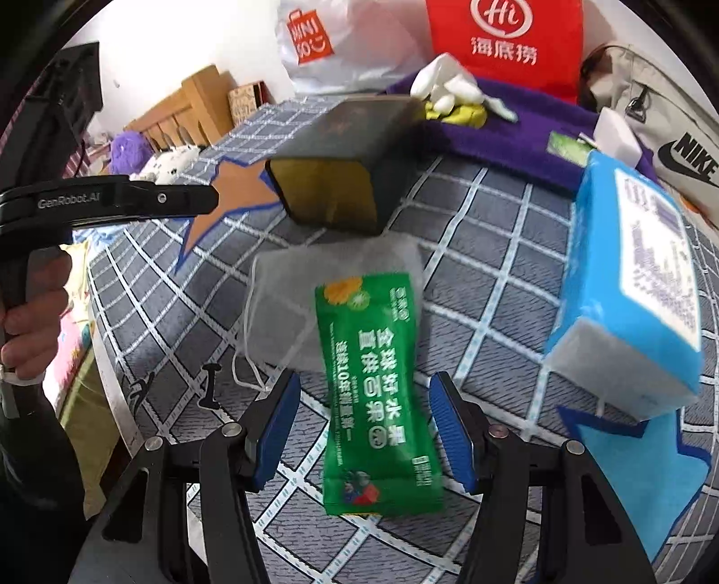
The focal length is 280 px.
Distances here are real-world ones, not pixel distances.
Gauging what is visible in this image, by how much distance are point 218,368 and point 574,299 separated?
19.7 centimetres

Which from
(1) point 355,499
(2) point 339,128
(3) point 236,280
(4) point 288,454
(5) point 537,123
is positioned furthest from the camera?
(5) point 537,123

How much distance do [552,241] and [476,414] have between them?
5.85 inches

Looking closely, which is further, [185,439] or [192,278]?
[192,278]

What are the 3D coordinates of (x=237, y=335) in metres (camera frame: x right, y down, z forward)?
(-0.081, 0.019, 0.163)

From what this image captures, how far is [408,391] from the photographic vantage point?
0.124 meters

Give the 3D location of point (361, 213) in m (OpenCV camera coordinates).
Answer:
(-0.002, -0.060, 0.173)

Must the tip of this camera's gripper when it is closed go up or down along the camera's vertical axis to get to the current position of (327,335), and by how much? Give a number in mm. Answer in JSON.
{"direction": "up", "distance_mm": 21}

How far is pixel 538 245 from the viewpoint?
16.0 cm

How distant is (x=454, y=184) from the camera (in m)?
0.202

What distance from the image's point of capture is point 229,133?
0.364 metres

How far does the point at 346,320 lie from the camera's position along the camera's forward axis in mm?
145

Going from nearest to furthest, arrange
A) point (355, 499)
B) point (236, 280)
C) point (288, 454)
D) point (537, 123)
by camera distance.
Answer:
point (355, 499)
point (288, 454)
point (236, 280)
point (537, 123)

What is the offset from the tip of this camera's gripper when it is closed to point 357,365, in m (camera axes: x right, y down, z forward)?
(-0.005, -0.008, 0.004)

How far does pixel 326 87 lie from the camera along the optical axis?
0.364 meters

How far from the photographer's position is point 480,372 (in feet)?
0.419

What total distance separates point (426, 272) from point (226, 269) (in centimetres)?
14.8

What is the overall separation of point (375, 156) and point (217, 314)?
0.146 m

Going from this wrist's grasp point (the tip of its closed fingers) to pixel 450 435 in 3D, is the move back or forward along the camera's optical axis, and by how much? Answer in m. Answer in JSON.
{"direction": "back", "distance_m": 0.045}

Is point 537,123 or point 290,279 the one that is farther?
point 537,123

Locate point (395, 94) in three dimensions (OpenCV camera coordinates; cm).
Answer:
(3.8, -26.4, 27.0)

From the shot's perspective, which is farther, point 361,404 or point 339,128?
point 339,128

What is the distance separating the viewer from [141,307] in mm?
194

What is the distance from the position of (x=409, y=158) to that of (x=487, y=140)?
0.073m

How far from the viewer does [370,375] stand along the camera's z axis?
0.130 meters

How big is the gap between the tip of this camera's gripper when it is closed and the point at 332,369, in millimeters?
20

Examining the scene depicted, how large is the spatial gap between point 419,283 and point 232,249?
0.495 feet
